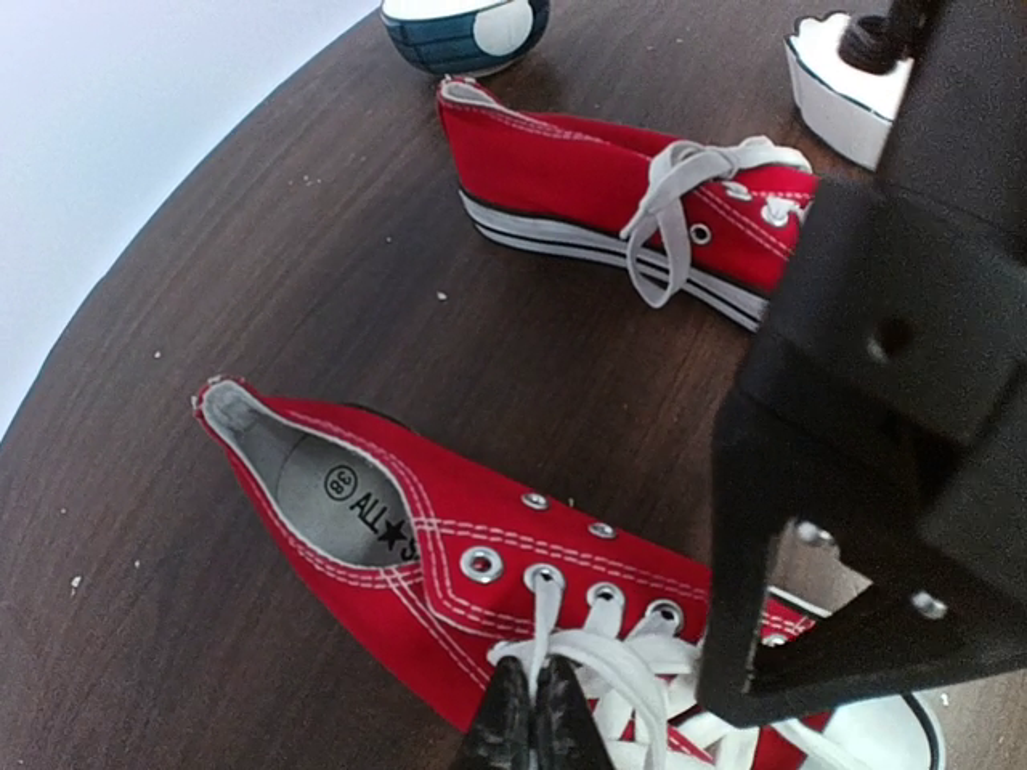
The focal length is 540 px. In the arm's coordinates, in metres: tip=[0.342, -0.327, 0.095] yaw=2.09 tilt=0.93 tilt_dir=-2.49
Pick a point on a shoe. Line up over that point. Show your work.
Shoe: at (454, 570)
Spot straight below the gripper: (574, 675)
Offset right in the picture: about -0.023 m
Offset up in the picture: about 0.026 m
Picture right, in the arm's axes = (cos(yaw), sin(yaw)) = (cos(2.09), sin(2.09)) = (-0.496, 0.868)
Picture up, in the arm's axes = (-sin(yaw), cos(yaw)) = (-0.868, -0.496)
Move = offset right * picture right + offset up * picture up = -0.023 * (-0.496, 0.868) + 0.026 * (-0.868, -0.496) = (-0.011, -0.033) m
Target = tip + move = (0.342, -0.327) + (-0.011, -0.033) = (0.331, -0.360) m
Distance to move = sqrt((-0.011)^2 + (-0.033)^2) = 0.035 m
Lined up before the move (within 0.02 m)? 0.035 >= 0.02, so no
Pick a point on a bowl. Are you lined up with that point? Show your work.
Bowl: at (443, 36)
Spot straight below the gripper: (574, 675)
Offset right in the picture: about -0.060 m
Offset up in the picture: about 0.323 m
Picture right, in the arm's axes = (cos(yaw), sin(yaw)) = (cos(2.09), sin(2.09)) = (-0.496, 0.868)
Picture up, in the arm's axes = (-sin(yaw), cos(yaw)) = (-0.868, -0.496)
Move = offset right * picture right + offset up * picture up = -0.060 * (-0.496, 0.868) + 0.323 * (-0.868, -0.496) = (-0.251, -0.212) m
Target = tip + move = (0.342, -0.327) + (-0.251, -0.212) = (0.091, -0.539) m
Distance to move = sqrt((-0.251)^2 + (-0.212)^2) = 0.329 m
Lined up (within 0.02 m)? 0.329 >= 0.02, so no
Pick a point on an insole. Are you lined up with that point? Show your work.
Insole: at (337, 498)
Spot straight below the gripper: (574, 675)
Offset right in the picture: about -0.082 m
Offset up in the picture: about 0.058 m
Picture right, in the arm's axes = (cos(yaw), sin(yaw)) = (cos(2.09), sin(2.09)) = (-0.496, 0.868)
Picture up, in the arm's axes = (-sin(yaw), cos(yaw)) = (-0.868, -0.496)
Move = offset right * picture right + offset up * picture up = -0.082 * (-0.496, 0.868) + 0.058 * (-0.868, -0.496) = (-0.010, -0.100) m
Target = tip + move = (0.342, -0.327) + (-0.010, -0.100) = (0.332, -0.427) m
Distance to move = sqrt((-0.010)^2 + (-0.100)^2) = 0.100 m
Lined up (within 0.02 m)? 0.100 >= 0.02, so no
